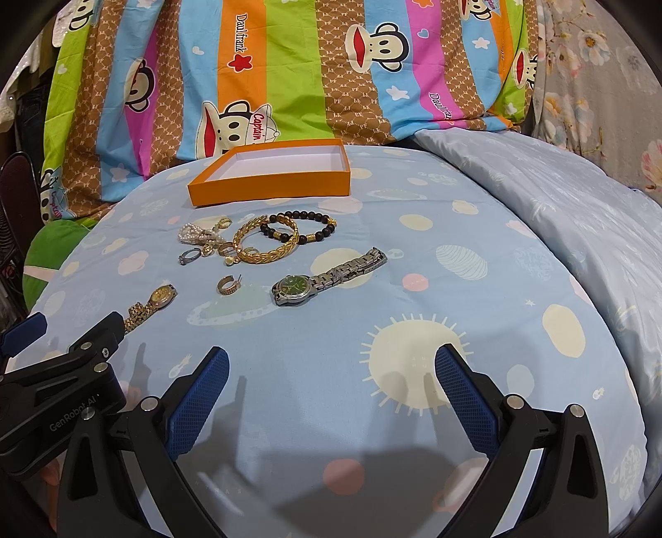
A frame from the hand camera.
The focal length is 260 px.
Which is more close to camera, the spot at pixel 454,365 or the gold watch?
spot at pixel 454,365

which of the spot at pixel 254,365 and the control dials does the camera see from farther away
Control dials not found

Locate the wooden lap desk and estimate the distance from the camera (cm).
Not in this picture

how far away is the spot at pixel 225,241 from the camera in this shot
Give it in cm. No need to be exact. Number only.
23

Do you see an open orange box anywhere?
Yes

At which pixel can you see the silver watch, and how far away, in cm?
327,279, 18 centimetres

